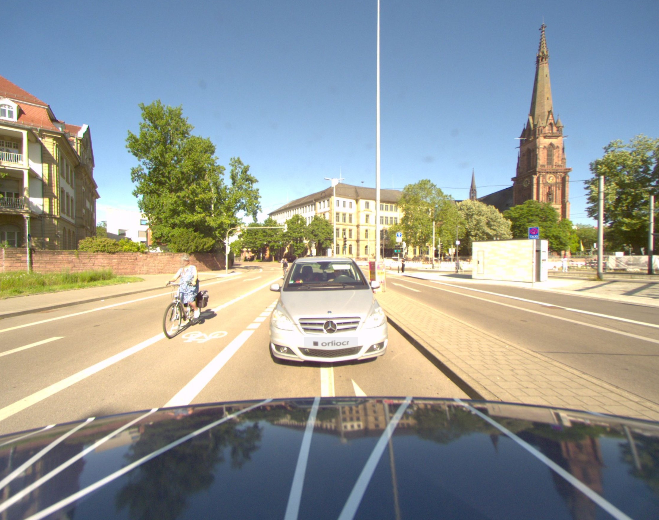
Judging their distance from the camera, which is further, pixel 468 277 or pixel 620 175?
pixel 620 175

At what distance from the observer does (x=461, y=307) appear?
9.44 m

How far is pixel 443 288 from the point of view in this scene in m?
15.5

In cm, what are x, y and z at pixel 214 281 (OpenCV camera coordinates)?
(-949, 175, 2190)

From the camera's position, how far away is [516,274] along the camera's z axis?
60.4 feet

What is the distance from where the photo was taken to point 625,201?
4176cm

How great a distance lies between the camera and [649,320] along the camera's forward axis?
311 inches

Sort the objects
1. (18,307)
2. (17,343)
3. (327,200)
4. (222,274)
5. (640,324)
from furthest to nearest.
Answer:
(327,200) → (222,274) → (18,307) → (640,324) → (17,343)

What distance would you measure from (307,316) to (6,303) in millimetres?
13420

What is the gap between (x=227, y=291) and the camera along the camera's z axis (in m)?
14.7

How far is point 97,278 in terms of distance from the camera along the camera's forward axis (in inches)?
644

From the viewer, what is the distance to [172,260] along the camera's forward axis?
92.8 ft

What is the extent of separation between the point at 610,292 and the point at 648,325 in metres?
9.37

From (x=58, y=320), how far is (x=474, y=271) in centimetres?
2273

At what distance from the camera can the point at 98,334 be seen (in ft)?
20.4

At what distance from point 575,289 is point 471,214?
5855 centimetres

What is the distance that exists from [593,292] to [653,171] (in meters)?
49.5

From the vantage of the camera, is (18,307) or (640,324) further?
(18,307)

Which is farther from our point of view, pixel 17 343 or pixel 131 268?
pixel 131 268

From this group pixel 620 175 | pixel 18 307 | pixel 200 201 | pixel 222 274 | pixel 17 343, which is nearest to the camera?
pixel 17 343

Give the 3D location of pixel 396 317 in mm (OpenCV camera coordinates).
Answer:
(1705, 1473, 7057)

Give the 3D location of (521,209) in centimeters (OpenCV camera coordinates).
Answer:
(5626, -1473, 8227)

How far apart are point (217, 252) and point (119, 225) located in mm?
56668
